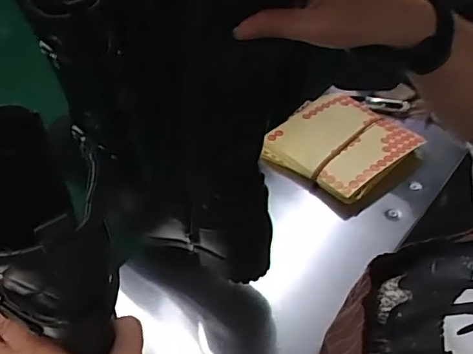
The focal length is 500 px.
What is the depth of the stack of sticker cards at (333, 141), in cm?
74.6
